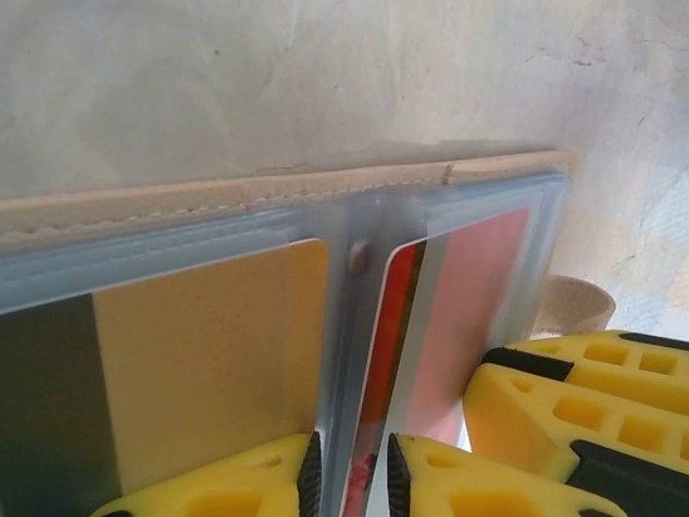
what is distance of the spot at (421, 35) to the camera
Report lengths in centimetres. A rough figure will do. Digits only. 8
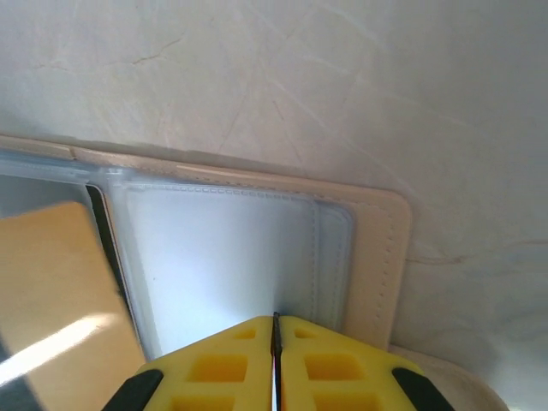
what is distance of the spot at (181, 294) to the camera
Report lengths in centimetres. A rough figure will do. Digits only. 11
